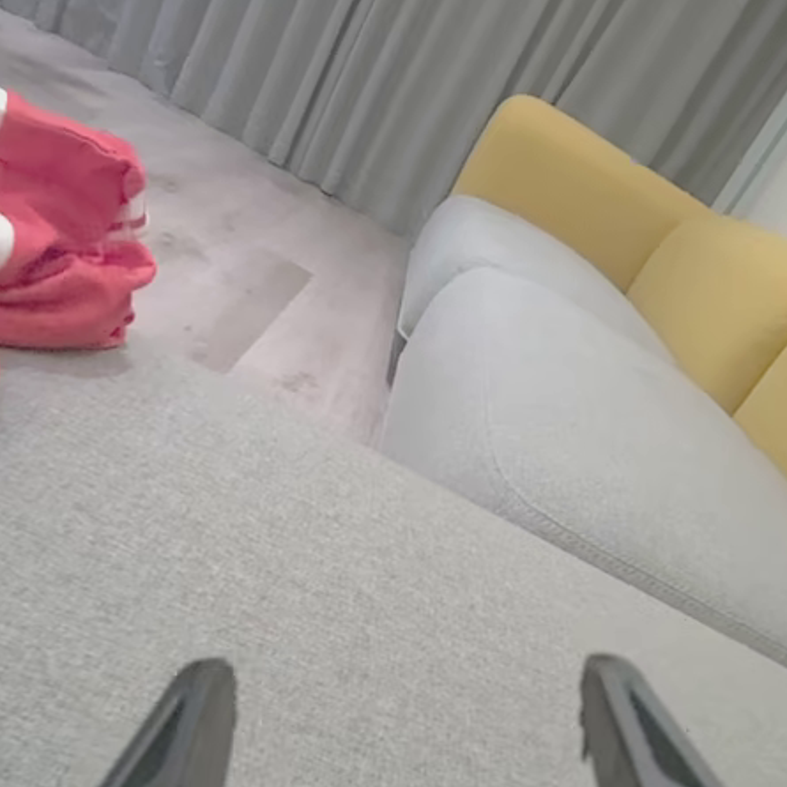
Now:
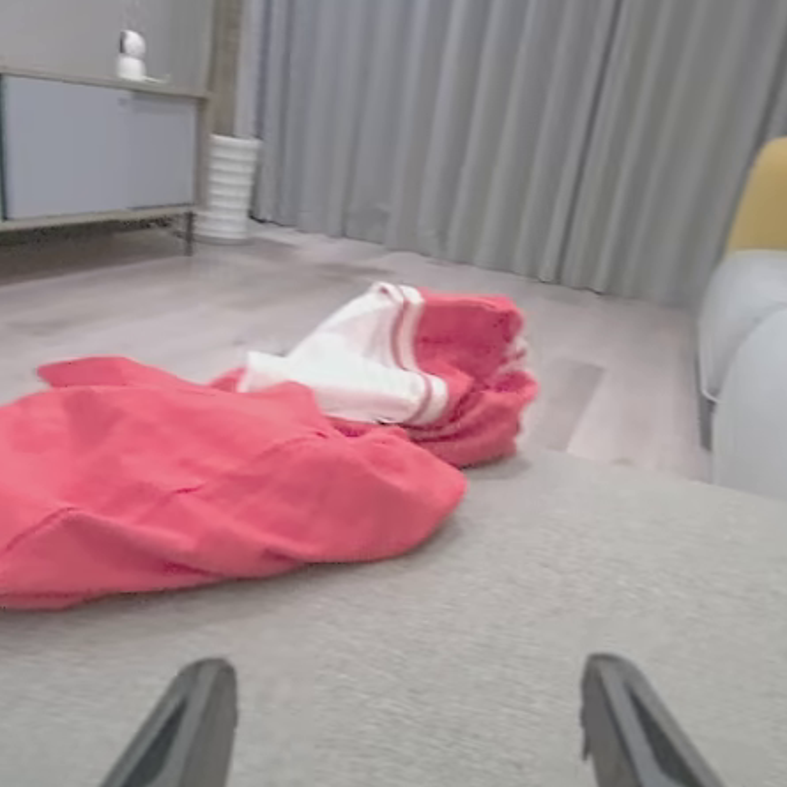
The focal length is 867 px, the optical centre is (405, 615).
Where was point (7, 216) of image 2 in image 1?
out of view
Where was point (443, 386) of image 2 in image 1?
[9, 233]
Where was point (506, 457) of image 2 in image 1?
[100, 348]
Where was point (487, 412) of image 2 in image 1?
[70, 285]
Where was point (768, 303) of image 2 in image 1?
[474, 256]
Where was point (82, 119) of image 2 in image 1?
out of view
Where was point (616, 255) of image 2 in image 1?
[350, 158]
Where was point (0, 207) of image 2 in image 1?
out of view
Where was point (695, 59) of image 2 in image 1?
out of view
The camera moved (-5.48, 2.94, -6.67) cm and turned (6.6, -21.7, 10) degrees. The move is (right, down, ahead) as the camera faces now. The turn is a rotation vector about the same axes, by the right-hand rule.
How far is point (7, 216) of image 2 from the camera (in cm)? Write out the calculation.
Match in image 1: out of view, so can't triangulate
Depth by eye ≈ 208.8 cm
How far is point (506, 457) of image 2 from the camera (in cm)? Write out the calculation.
Match in image 1: (100, 348)
Lens distortion: small
Corrected for the turn = (100, 348) rotated by (-6.6, 21.7, -10) degrees = (413, 492)
Disparity in x = 413 − 506 = -93 px
Pixels from centre = 413 − 405 = 8 px
Depth = (focal length × move right − pixels from centre × move ahead) / disparity = (867 × (-5.48) − 8 × (-6.67)) / (-93) = (-4751.16 − (-53.36)) / (-93) = -4697.8 / (-93) = 50.5 cm
